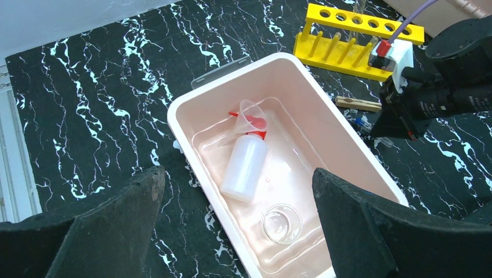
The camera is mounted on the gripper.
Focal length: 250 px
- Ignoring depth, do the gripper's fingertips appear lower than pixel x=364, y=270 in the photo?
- No.
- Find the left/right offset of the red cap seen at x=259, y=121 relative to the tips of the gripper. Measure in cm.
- Right 3.3 cm.
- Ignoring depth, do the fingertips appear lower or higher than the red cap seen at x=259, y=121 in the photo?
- Lower.
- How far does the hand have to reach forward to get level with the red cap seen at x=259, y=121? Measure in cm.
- Approx. 22.7 cm.
